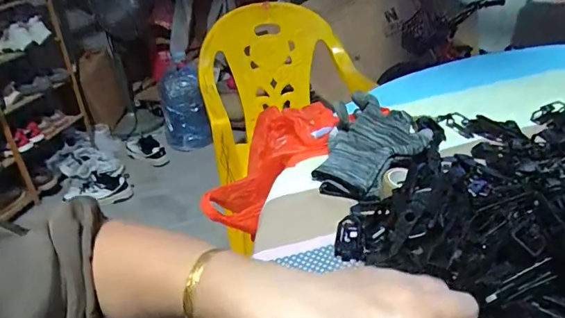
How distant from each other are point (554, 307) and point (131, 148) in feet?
7.844

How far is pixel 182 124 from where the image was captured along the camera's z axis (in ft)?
7.944

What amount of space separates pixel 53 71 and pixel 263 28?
4.114 ft

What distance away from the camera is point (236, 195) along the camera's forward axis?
49.0 cm

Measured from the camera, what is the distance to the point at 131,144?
8.032 feet

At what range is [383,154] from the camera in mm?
427

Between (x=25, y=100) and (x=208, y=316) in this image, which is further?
(x=25, y=100)

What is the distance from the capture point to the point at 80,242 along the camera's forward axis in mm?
295

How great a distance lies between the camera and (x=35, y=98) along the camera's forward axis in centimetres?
203.2

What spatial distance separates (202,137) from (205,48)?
1.015 metres

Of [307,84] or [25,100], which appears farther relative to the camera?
[25,100]

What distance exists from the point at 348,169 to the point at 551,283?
215 mm

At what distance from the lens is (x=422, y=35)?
2379 millimetres

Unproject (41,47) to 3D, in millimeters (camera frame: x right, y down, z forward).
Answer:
(-1162, -538, 1960)

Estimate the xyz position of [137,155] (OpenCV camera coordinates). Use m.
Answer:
(-0.824, -0.022, 2.298)

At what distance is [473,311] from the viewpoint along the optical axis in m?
0.234

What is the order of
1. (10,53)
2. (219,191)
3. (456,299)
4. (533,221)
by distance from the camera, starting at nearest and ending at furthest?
(456,299) < (533,221) < (219,191) < (10,53)

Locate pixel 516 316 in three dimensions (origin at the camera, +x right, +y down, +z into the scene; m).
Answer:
(0.152, 0.102, 0.263)

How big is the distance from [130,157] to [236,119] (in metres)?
0.652

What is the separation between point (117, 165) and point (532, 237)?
2088mm

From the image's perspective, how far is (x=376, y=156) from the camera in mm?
428

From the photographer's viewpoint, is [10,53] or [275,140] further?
[10,53]

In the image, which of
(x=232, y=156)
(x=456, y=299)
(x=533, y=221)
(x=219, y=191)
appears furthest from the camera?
(x=232, y=156)
